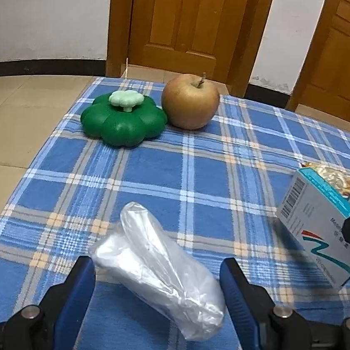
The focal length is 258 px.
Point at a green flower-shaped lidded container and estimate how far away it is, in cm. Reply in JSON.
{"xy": [123, 120], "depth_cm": 25.7}
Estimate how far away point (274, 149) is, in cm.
30.7
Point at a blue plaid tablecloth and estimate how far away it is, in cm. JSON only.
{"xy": [204, 178], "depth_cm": 24.9}
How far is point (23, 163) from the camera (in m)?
1.028
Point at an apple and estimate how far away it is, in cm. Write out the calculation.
Pixel: (189, 102)
Edges: (161, 96), (218, 108)
Apparent size = √((218 - 161)² + (108 - 96)²) = 58 px
Real size ≈ 6.6 cm
Depth = focal length · real size / apparent size = 258 · 6.6 / 58 = 29.4 cm
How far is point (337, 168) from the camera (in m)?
0.306
